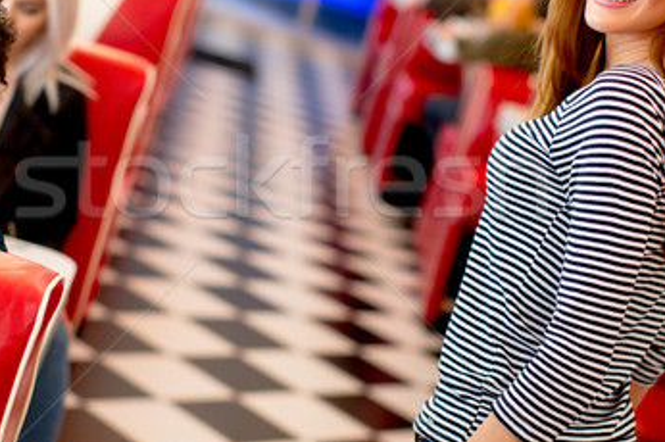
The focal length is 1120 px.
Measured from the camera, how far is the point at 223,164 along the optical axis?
5.52m

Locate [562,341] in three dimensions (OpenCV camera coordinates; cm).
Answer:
(22, 11, 107)

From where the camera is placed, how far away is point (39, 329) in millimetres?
1090

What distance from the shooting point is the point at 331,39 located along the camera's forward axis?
1077cm

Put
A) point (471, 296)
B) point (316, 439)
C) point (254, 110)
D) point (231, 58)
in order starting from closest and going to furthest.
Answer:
point (471, 296), point (316, 439), point (254, 110), point (231, 58)

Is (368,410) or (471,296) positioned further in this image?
(368,410)

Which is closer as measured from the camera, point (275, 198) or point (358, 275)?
point (358, 275)

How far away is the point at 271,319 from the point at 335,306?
1.30ft

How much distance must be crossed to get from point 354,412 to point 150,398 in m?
0.64

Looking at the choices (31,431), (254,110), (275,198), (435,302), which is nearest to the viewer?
(31,431)

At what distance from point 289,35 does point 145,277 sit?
22.5 feet

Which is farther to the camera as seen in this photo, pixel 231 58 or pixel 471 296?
pixel 231 58

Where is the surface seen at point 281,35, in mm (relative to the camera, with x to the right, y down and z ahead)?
(-473, -1723, 10353)

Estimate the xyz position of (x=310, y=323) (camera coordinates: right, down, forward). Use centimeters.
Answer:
(-8, 35, 388)

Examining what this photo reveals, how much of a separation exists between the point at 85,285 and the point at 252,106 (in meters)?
4.37

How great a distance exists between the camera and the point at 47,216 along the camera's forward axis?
7.49 feet

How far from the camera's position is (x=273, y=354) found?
3513 mm

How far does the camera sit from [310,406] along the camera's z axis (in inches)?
127

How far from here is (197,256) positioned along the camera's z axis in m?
4.18

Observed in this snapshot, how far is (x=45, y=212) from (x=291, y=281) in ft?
6.65

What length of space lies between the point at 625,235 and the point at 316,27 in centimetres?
989

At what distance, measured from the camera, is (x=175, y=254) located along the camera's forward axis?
162 inches

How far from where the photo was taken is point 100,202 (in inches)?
102
